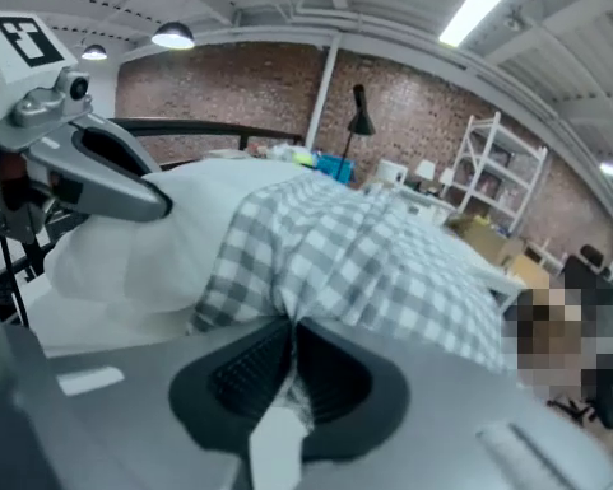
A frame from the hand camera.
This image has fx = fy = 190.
Which of these two is further from the camera: the spot at column 422, row 65, the spot at column 231, row 66?
Answer: The spot at column 231, row 66
How far from the spot at column 231, row 66 is the spot at column 263, row 49? In metres, please.
Answer: 0.64 meters
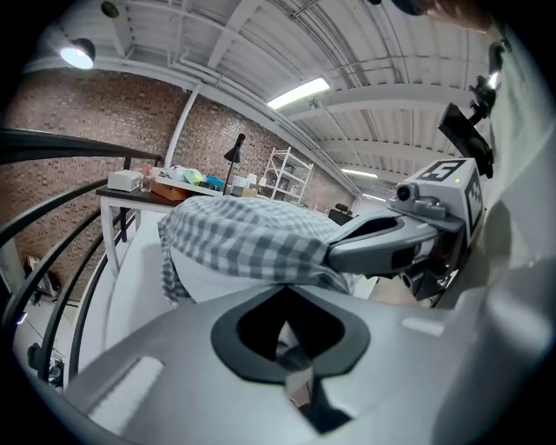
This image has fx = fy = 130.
Which of these two is further from the camera: the spot at column 360, row 247, the spot at column 305, row 179?
Answer: The spot at column 305, row 179
How far from the spot at column 360, row 247 is the spot at column 254, row 120? In metres, please.
Answer: 3.50 meters
